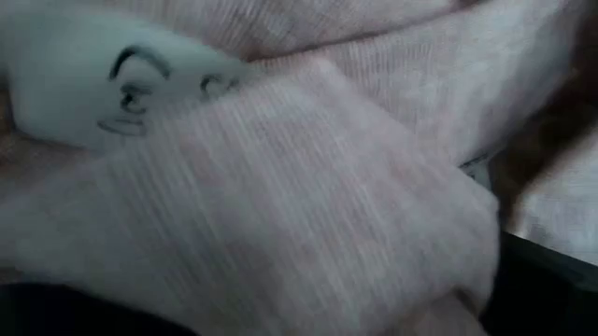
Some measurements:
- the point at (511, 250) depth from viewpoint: 7.4 cm
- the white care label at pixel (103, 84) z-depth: 5.9 cm
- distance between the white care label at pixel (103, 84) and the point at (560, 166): 13.6 cm
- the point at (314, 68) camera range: 7.2 cm
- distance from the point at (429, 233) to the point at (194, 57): 6.2 cm
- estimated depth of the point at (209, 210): 5.8 cm
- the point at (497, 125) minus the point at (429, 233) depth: 4.2 cm
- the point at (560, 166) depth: 10.4 cm
